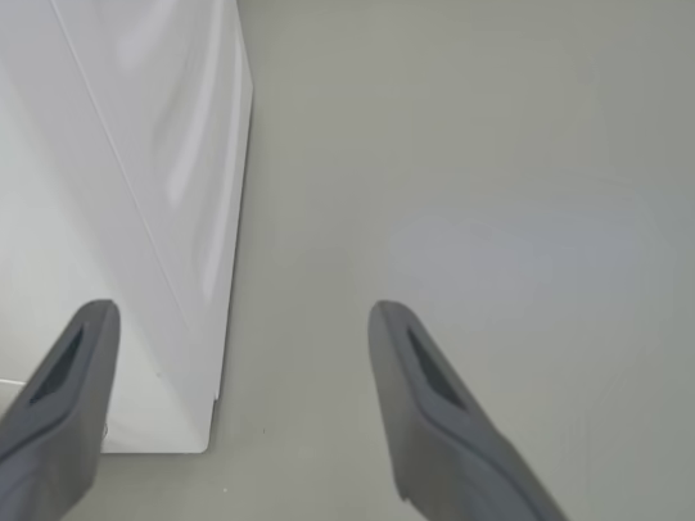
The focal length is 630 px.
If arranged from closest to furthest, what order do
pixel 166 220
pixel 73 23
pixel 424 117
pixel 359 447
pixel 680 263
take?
1. pixel 73 23
2. pixel 166 220
3. pixel 359 447
4. pixel 680 263
5. pixel 424 117

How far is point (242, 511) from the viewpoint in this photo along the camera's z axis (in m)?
0.38

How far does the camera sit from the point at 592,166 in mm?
539

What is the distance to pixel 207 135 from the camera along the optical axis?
41.2 cm

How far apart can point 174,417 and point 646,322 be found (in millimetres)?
305

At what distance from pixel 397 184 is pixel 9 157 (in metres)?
0.39

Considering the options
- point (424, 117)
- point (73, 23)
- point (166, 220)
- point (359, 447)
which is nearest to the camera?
point (73, 23)

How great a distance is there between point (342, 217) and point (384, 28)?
27.7 cm

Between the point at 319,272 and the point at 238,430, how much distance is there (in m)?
0.14

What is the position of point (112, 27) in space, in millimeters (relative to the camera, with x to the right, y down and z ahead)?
(-99, -99, 248)

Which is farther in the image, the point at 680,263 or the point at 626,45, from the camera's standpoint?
the point at 626,45

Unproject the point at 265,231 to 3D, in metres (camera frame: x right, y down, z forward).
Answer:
(-0.068, -0.024, 0.518)

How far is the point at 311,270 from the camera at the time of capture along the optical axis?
1.606ft

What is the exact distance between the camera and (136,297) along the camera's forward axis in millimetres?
270

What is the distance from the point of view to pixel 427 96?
610mm

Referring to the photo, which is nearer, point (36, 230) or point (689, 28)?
point (36, 230)

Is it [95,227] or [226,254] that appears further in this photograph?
[226,254]

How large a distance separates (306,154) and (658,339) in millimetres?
301

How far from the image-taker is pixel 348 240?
1.670 feet

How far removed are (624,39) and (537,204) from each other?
0.24m

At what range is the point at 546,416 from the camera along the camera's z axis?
41.0 centimetres

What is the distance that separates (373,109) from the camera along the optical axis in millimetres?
605

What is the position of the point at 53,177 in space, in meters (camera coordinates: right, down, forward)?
(-0.101, -0.028, 0.201)
